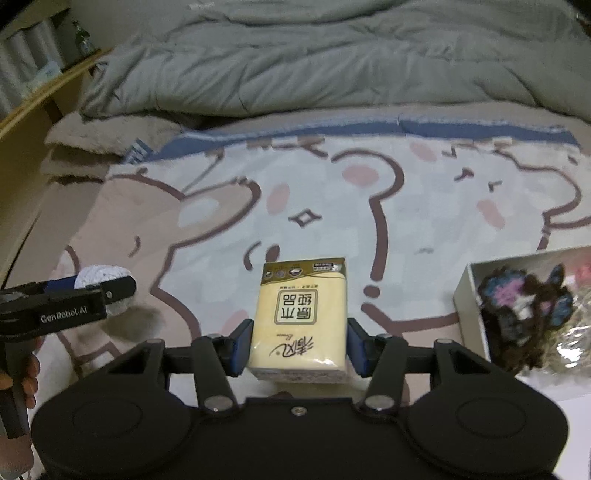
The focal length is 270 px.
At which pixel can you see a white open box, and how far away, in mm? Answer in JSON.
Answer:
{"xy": [471, 314], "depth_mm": 174}

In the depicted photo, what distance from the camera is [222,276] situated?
0.28m

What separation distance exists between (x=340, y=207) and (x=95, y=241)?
0.39 metres

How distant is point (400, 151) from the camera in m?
0.34

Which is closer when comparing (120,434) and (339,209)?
(120,434)

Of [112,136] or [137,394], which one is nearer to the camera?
[137,394]

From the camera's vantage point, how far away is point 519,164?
291 millimetres

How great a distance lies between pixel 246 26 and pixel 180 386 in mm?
860

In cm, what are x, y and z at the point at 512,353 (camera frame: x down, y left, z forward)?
(6.9, -14.9, 14.3)

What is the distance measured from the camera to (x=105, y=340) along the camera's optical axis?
10.26 inches

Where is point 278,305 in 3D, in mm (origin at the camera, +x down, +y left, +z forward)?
(24, 11, 133)

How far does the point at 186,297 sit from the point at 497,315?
28.8cm

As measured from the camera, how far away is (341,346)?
114 mm

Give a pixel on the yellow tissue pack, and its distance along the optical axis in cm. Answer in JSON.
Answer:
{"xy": [301, 314], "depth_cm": 12.7}

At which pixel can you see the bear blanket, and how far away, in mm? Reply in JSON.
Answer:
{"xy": [332, 206], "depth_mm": 309}

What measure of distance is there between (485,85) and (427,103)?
166mm

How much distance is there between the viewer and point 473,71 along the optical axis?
411mm

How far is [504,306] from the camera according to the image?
142mm

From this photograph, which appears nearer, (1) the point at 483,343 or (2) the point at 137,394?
(2) the point at 137,394

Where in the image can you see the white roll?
[101, 277]

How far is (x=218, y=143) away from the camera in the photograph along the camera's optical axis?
1.447ft
